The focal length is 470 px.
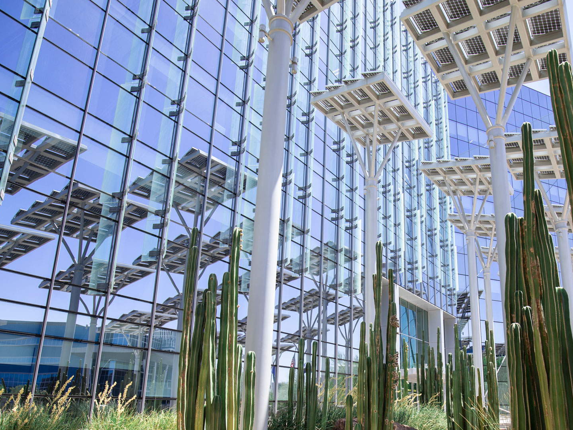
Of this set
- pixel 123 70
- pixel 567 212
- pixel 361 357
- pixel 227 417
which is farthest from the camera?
pixel 567 212

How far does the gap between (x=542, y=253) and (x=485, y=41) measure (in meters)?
9.08

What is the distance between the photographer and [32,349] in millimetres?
9184

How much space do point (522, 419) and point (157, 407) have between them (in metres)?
9.88

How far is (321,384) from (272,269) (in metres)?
7.66

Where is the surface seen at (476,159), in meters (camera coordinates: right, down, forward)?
(6.98, -2.04, 17.08)

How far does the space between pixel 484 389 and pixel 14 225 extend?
21313 mm

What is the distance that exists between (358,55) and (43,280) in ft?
62.8

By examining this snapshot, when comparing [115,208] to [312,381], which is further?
[115,208]

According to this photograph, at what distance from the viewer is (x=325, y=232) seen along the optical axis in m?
19.4

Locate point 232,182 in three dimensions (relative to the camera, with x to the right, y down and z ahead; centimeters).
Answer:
(-170, -102, 1461)

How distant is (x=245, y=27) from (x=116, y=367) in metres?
11.9

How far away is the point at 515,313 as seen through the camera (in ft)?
11.1

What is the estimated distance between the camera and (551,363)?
2628 mm

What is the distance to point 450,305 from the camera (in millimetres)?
32015

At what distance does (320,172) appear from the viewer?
1980 cm

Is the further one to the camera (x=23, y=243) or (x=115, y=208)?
(x=115, y=208)

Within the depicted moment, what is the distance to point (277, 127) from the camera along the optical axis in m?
7.12

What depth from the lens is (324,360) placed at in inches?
716

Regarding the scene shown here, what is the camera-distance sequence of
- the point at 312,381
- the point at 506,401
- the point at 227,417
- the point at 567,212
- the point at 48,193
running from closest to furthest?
the point at 227,417 → the point at 312,381 → the point at 48,193 → the point at 567,212 → the point at 506,401

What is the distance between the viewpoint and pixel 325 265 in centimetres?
1899

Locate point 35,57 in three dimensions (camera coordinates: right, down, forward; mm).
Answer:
(-5386, -3380, 10038)

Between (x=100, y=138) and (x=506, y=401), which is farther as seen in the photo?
(x=506, y=401)
